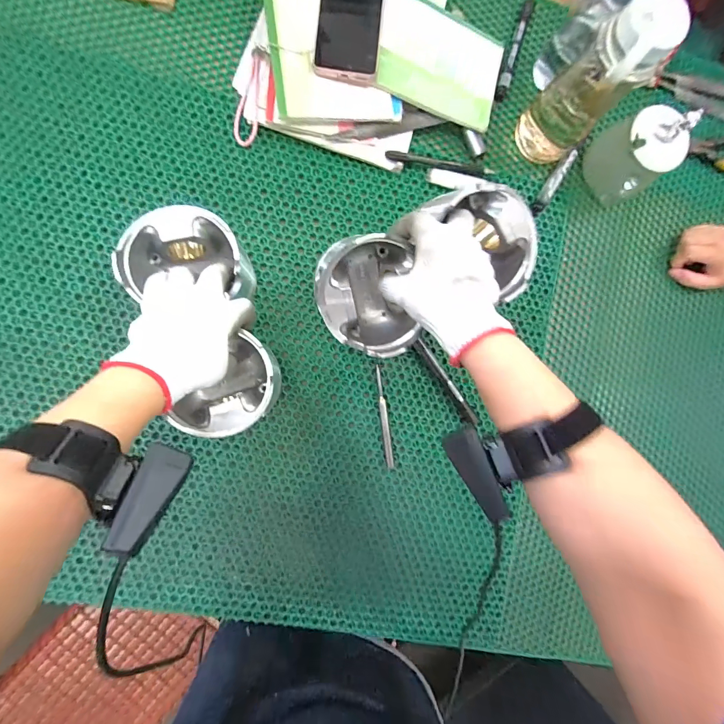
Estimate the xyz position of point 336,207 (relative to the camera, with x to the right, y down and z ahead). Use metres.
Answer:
(-0.033, -0.199, 0.449)

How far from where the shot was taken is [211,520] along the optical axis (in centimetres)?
42.1

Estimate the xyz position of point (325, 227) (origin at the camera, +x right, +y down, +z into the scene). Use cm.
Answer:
(-4.6, -17.2, 44.6)

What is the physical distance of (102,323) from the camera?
409 mm

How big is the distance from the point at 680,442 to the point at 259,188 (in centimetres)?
69.1

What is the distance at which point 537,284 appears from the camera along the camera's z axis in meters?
0.48

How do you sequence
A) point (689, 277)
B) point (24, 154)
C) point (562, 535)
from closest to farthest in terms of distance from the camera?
point (562, 535)
point (24, 154)
point (689, 277)

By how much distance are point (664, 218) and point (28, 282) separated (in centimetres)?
84.4

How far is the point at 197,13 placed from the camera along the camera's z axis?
0.43m

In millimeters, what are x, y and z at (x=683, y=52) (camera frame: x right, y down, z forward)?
(496, -478, 537)

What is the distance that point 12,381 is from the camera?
39.5 centimetres

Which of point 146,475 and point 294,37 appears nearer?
point 146,475

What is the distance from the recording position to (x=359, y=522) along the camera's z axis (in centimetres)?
44.4

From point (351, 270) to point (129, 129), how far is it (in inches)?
12.81

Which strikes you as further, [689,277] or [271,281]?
[689,277]

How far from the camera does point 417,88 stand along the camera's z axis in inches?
16.95

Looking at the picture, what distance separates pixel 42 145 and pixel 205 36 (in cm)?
23.5

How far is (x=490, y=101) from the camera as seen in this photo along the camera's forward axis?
45.2 cm

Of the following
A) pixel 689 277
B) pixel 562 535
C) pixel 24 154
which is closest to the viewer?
pixel 562 535

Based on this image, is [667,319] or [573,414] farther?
[667,319]

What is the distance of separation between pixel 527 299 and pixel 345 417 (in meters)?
0.30

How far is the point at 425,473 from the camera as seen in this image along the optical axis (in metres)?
0.46

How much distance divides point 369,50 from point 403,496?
544mm
